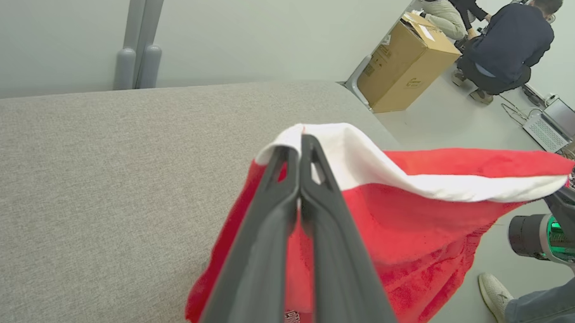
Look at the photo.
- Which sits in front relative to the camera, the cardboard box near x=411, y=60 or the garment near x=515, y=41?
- The cardboard box
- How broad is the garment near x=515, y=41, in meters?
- 0.497 m
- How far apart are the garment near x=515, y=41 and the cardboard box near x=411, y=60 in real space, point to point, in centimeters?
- 129.6 cm
